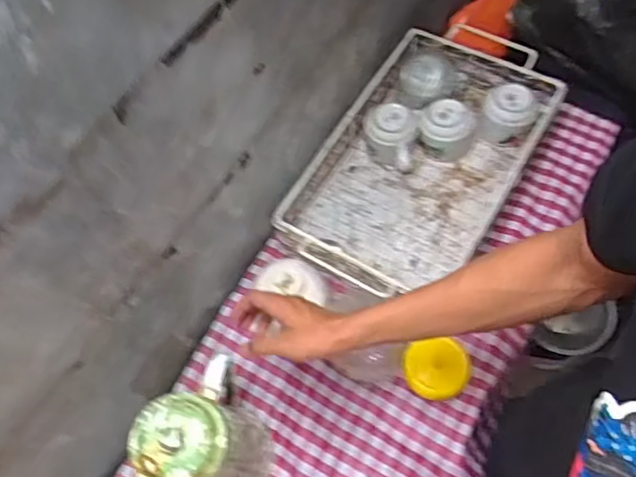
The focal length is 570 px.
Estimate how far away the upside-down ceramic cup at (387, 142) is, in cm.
87.0
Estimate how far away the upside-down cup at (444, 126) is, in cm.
85.9
